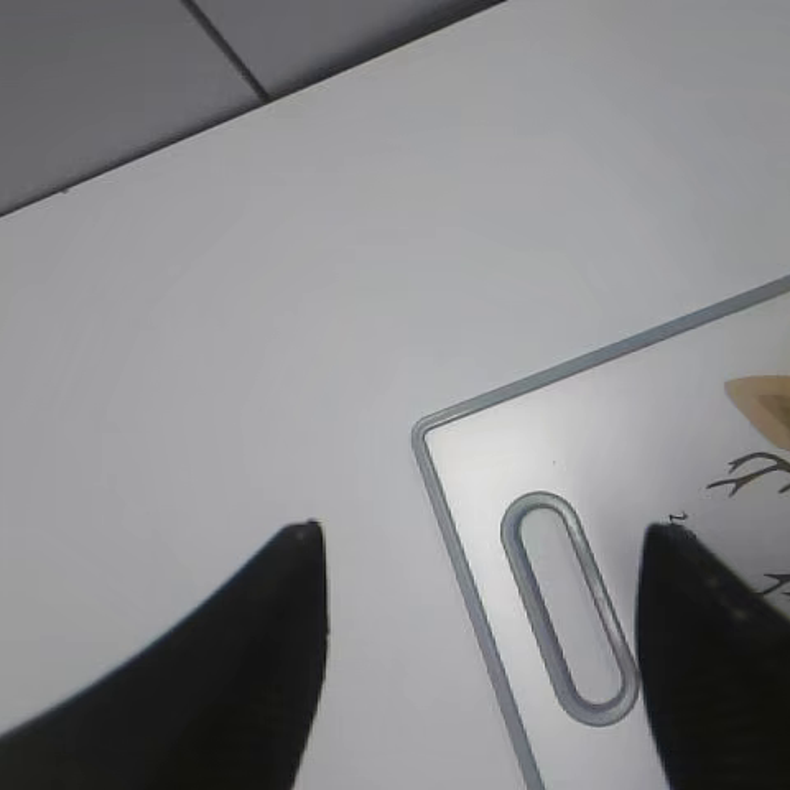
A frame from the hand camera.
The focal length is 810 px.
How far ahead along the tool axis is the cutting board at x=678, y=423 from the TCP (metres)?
0.260 m
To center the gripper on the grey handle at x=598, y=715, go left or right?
right
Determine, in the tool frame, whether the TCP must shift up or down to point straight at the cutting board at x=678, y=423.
down
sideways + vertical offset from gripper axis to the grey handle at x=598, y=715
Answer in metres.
right by 0.059 m; down by 0.210 m
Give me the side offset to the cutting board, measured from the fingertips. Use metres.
right by 0.102 m
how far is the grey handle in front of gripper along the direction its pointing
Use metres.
0.195 m
